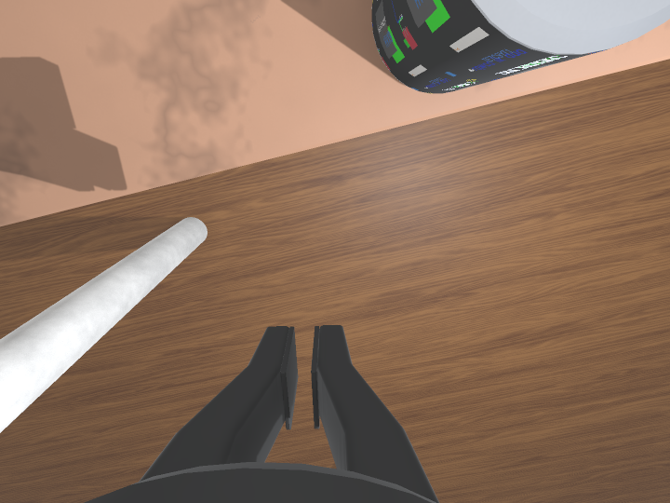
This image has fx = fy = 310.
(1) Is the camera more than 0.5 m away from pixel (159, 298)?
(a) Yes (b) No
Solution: a
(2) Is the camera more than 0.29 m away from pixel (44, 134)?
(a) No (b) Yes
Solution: a
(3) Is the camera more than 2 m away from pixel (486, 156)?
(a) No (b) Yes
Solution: a
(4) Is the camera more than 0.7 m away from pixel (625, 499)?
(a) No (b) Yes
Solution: b
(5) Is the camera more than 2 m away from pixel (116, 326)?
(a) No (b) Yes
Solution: a
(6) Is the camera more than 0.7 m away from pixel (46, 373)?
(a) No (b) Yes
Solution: a
